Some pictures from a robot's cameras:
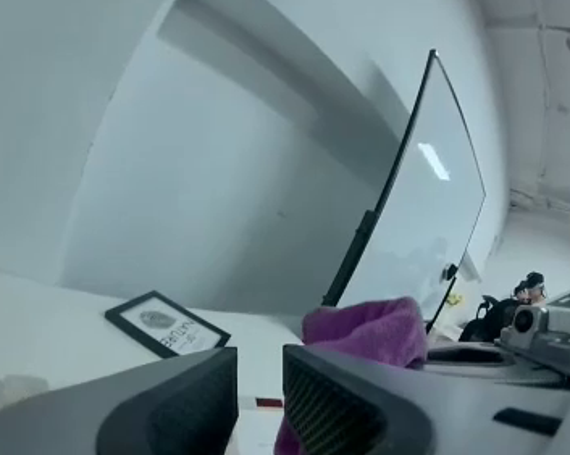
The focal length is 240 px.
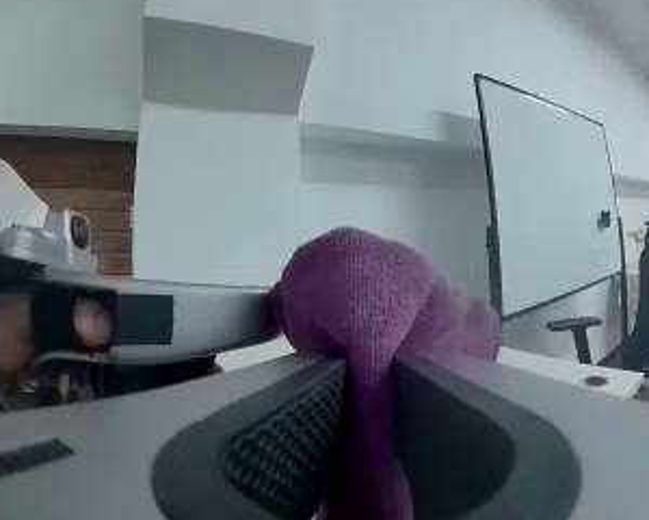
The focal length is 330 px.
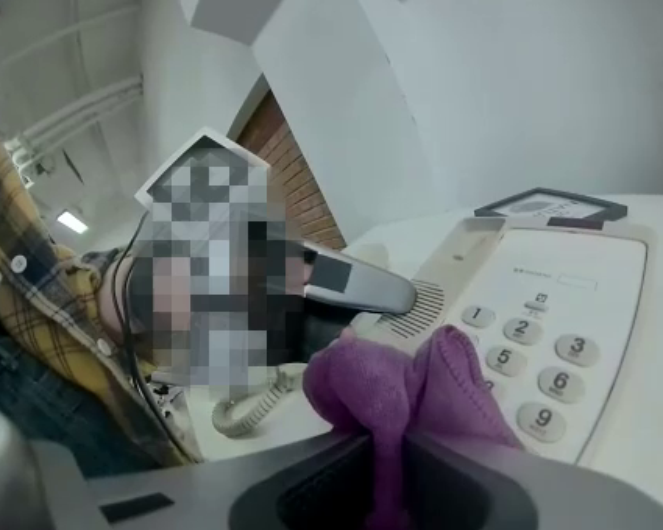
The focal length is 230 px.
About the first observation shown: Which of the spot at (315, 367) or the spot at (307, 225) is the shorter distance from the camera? the spot at (315, 367)
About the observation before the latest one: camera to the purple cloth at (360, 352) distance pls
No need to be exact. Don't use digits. eleven centimetres
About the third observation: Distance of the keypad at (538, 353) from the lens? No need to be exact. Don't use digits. eight centimetres
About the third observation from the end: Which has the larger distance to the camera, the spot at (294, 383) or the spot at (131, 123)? the spot at (131, 123)
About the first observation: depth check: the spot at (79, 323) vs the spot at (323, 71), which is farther the spot at (323, 71)
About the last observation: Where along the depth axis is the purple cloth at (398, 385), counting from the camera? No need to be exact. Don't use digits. nine centimetres
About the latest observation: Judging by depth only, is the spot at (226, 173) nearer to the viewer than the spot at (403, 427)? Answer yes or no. no
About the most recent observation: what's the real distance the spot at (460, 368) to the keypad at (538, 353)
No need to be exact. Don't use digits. four centimetres
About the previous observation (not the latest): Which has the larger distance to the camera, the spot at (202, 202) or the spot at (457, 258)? the spot at (457, 258)
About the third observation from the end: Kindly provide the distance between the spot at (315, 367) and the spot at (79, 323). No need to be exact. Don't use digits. forty-one centimetres
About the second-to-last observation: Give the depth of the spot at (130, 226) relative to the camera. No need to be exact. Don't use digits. eighty-three centimetres
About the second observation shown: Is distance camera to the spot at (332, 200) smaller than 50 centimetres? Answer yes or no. no
